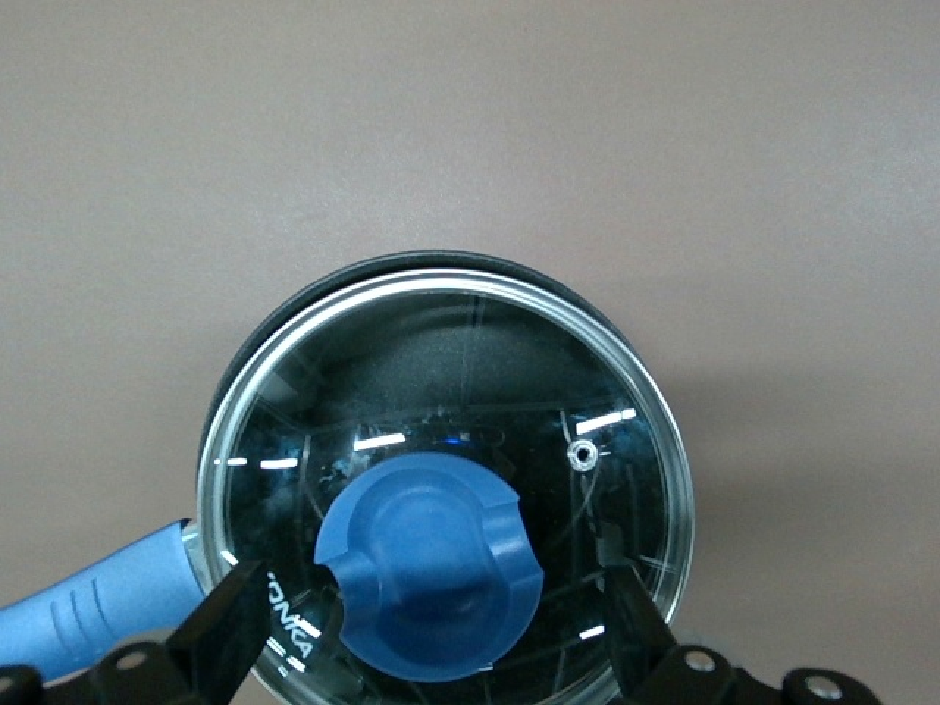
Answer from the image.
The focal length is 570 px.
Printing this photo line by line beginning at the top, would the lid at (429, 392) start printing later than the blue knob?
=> no
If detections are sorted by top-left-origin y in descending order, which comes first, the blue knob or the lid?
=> the blue knob
